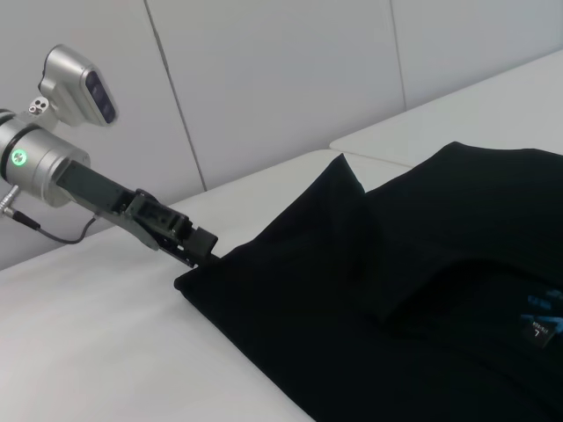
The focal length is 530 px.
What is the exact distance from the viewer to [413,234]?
50.4 cm

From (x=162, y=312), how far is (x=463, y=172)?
1.206ft

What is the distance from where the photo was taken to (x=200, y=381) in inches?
15.02

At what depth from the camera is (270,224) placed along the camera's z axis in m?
0.59

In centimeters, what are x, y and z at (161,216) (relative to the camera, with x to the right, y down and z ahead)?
(-11.7, 0.4, 49.8)

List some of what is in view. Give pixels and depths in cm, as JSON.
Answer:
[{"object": "shirt", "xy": [396, 290], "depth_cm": 42.1}, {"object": "pale panelled wall", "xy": [264, 88], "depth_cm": 82.1}]

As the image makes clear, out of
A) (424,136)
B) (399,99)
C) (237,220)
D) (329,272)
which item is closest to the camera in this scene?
(329,272)

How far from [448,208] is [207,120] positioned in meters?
0.40

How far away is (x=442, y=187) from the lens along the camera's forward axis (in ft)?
1.94

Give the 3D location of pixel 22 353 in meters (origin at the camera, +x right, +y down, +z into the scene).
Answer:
(-0.236, 0.126, 0.480)

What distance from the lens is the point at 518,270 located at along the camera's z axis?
0.41 m

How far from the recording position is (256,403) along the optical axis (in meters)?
0.34

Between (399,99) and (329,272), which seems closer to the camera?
(329,272)

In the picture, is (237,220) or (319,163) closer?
(237,220)

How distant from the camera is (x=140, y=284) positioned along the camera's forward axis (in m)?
0.56

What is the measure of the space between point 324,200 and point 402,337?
0.810 feet

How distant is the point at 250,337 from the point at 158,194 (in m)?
0.43

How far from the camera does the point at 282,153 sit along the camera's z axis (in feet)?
2.84
